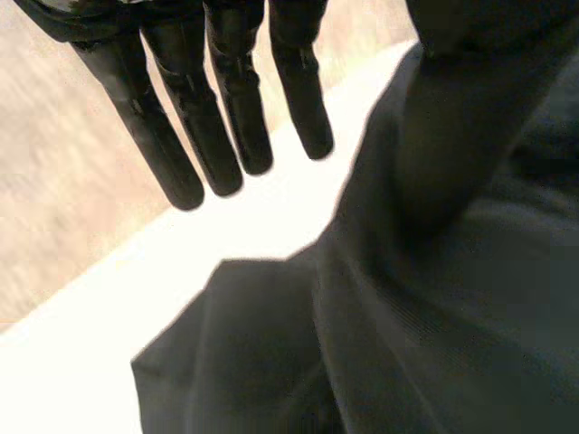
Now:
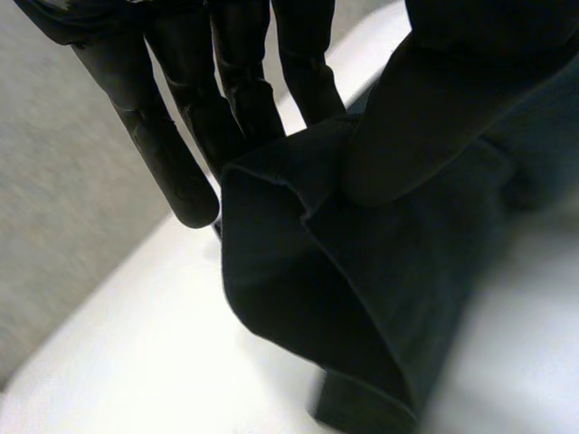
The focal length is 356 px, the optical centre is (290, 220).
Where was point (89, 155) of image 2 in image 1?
[51, 146]
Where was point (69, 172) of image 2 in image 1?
[21, 163]
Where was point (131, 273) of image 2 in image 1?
[82, 303]
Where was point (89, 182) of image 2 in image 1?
[46, 179]
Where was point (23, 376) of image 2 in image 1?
out of view
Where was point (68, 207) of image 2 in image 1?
[11, 207]
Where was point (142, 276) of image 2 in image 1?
[96, 312]
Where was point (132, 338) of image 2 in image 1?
[70, 416]
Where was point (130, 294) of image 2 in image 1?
[77, 336]
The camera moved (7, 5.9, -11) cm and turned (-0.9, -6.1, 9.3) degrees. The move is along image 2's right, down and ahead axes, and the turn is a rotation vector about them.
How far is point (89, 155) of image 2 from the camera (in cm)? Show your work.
Same point in image 1: (51, 146)
Lens distortion: small
With the camera's turn undone = (51, 146) rotated by (0.9, 6.1, -9.3) degrees = (93, 179)
Shift in y = 179 - 155 = 24 px
Pixels from centre = 179 - 220 = -41 px
Depth = (focal length * move down - pixels from centre * move ahead) / shift = (356 * 5.9 - (-41) * (-11)) / 24 = (2100.4 - 451) / 24 = 1649.4 / 24 = 68.7 cm
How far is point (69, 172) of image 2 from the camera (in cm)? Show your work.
Same point in image 1: (21, 163)
Lens distortion: small
With the camera's turn undone = (21, 163) rotated by (0.9, 6.1, -9.3) degrees = (70, 200)
Shift in y = 200 - 172 = 28 px
Pixels from centre = 200 - 220 = -20 px
Depth = (focal length * move down - pixels from centre * move ahead) / shift = (356 * 5.9 - (-20) * (-11)) / 28 = (2100.4 - 220) / 28 = 1880.4 / 28 = 67.2 cm
